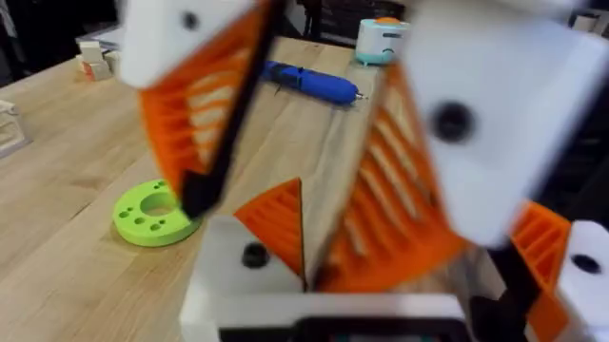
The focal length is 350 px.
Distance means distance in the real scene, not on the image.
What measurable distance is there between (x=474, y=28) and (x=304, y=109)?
53.4 cm

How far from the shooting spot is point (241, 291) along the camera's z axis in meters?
0.10

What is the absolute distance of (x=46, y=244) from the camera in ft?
1.09

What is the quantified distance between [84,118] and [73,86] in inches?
4.83

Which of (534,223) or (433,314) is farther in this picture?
(534,223)

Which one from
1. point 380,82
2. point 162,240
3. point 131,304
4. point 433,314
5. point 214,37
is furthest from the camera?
point 380,82

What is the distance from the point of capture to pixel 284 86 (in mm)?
684

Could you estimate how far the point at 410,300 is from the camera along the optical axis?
0.09m

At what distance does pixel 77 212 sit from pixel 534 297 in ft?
1.33

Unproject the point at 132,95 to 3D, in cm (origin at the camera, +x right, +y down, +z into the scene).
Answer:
(-29.0, -13.6, 59.4)

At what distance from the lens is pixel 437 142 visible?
0.333ft

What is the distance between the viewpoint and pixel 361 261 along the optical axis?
0.13m

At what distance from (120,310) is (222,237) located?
229 mm

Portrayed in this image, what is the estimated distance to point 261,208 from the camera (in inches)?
5.57

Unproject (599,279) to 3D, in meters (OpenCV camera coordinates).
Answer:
(0.112, 0.039, 0.130)

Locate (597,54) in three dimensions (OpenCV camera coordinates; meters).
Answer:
(0.069, -0.028, 0.081)

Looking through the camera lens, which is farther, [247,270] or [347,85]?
[347,85]

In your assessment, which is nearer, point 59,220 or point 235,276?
point 235,276

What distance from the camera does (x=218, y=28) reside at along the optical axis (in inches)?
4.94

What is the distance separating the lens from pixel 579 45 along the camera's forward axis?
0.08m

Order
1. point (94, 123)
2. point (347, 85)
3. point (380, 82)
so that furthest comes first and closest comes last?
1. point (380, 82)
2. point (347, 85)
3. point (94, 123)

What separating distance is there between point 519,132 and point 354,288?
0.261 feet

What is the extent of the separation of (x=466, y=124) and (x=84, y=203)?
406 millimetres
